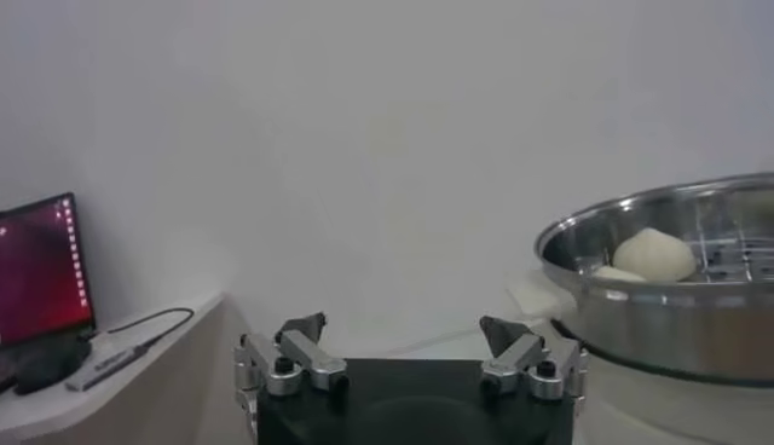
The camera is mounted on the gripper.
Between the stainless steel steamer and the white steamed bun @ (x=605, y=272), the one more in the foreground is the stainless steel steamer.
